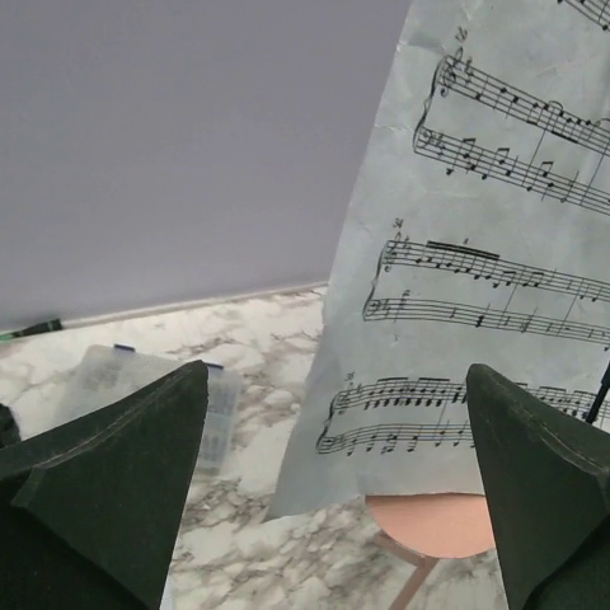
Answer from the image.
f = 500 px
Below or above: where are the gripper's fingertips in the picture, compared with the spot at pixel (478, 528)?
Above.
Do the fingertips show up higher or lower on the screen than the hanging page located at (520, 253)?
Lower.
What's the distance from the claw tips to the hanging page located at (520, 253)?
0.083 metres.
